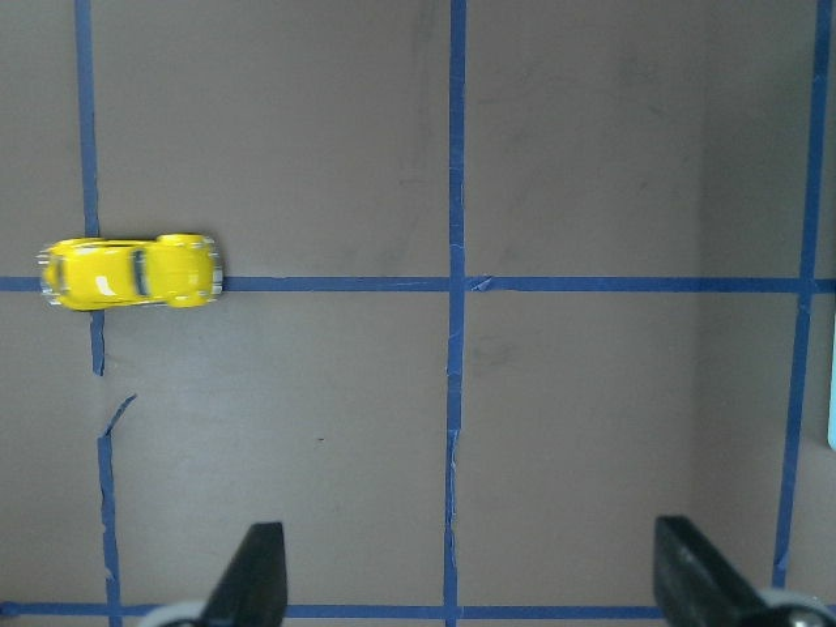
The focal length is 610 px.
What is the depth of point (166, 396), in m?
0.43
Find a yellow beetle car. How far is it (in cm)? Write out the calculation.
Position in the image: (88, 273)
Endpoints: (41, 274), (221, 269)
Size in pixels = √((221 - 41)² + (274 - 269)²) = 180 px
Actual size ≈ 11.6 cm
Depth = focal length · actual size / size in pixels = 610 · 11.6 / 180 = 39.3 cm
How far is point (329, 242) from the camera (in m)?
0.41
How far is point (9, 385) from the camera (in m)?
0.43
